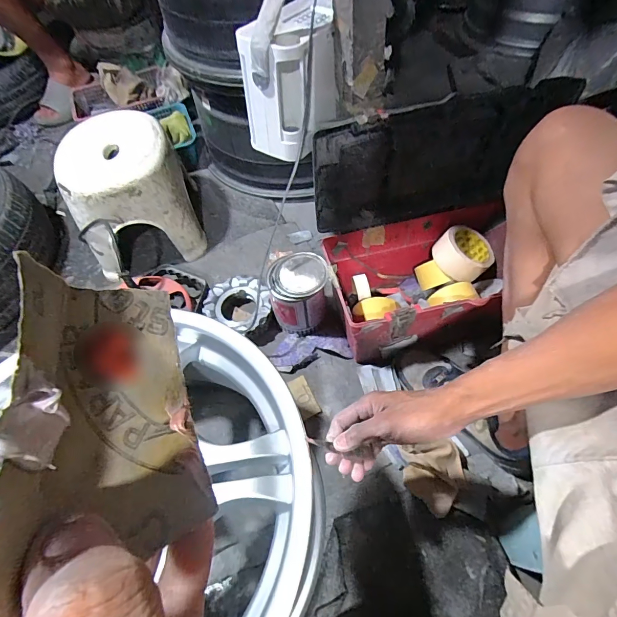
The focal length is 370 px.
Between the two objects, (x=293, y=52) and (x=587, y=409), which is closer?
(x=587, y=409)

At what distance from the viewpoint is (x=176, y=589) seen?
0.10m

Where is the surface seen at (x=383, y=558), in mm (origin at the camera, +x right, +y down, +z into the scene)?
(105, 349, 519)

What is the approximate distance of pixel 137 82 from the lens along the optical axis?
3.682 feet

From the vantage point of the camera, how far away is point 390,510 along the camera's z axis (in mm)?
549

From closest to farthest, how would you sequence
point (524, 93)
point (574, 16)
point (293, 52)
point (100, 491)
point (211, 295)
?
point (100, 491) < point (293, 52) < point (524, 93) < point (211, 295) < point (574, 16)

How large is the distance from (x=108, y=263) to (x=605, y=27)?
3.957 feet

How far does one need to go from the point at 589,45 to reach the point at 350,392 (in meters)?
0.94

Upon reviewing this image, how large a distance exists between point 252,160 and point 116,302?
2.813 feet

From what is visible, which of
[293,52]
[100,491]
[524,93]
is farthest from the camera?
[524,93]

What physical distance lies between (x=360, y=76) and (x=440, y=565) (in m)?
0.68

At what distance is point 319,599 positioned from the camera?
49.9 cm

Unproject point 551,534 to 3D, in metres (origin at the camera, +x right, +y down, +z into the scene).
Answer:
(0.228, 0.211, 0.348)

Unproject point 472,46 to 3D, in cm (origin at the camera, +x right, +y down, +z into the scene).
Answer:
(45.0, -72.0, 102.1)

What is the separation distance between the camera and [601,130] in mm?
389

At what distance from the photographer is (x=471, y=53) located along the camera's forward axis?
1.02 metres

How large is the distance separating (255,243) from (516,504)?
698 millimetres

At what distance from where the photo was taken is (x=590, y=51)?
833mm

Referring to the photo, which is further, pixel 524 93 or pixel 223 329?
pixel 524 93

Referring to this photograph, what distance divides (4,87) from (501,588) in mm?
1687

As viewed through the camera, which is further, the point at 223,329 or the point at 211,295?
the point at 211,295

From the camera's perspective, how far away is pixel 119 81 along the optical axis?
1109 mm

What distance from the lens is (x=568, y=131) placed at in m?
0.40
